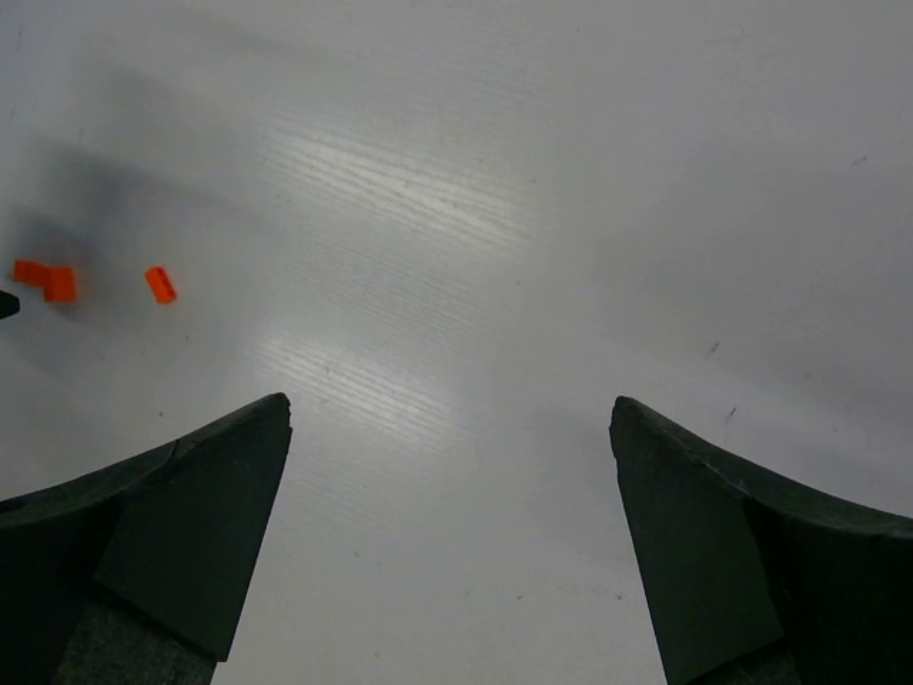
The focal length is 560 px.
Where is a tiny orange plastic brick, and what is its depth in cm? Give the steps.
Position in the image: (157, 277)
Opposite edges: (151, 267), (169, 303)
Size in pixels = √((169 − 151)² + (303 − 267)²) = 40 px
Real size ≈ 2.7 cm
Depth = focal length × real size / size in pixels = 560 × 2.7 / 40 = 37.8 cm
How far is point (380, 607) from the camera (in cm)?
35.9
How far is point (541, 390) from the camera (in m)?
0.322
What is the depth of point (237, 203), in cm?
36.1
